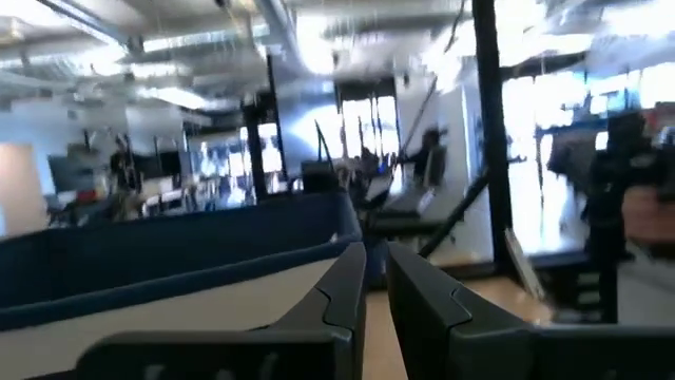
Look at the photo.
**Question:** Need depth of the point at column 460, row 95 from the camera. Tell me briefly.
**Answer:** Depth: 12.9 feet.

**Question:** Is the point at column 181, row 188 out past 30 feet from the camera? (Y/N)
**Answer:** N

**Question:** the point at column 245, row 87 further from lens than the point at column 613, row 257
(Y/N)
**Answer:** Y

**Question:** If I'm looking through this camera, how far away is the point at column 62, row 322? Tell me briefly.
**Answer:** It's about 0.5 feet away.

